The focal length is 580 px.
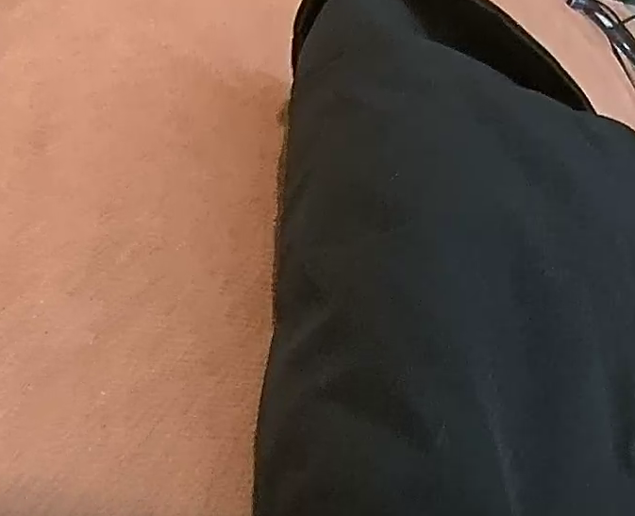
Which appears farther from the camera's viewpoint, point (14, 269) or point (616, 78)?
point (616, 78)

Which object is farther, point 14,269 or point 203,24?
point 203,24

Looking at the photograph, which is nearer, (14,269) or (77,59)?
(14,269)

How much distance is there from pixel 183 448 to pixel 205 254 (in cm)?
5.0

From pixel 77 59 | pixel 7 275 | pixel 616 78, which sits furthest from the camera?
pixel 616 78

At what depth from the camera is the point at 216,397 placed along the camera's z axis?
13.0 centimetres

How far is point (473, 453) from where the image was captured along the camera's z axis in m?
0.103

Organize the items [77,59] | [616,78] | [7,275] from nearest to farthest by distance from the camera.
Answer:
1. [7,275]
2. [77,59]
3. [616,78]

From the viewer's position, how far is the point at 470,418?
4.21 inches

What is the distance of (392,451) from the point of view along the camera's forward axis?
10.0cm

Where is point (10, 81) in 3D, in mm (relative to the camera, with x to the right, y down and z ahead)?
(-80, -52, 136)

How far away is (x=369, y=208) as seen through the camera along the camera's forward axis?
13.0 cm

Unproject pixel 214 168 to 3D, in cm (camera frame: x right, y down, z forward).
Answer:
(-2.8, -2.6, 16.1)

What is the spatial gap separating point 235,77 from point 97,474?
5.04 inches

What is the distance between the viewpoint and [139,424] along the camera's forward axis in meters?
0.117

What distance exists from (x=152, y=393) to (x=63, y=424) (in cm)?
2.1

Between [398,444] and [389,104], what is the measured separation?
8.6 cm

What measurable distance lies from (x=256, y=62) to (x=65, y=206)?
0.091m

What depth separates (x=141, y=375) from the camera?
122 mm

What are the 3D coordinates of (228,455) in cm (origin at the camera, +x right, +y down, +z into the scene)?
(-2.0, 4.3, 12.5)

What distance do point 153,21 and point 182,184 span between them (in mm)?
66

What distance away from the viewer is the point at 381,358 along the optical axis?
111mm

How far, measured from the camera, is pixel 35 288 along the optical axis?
11.7 cm
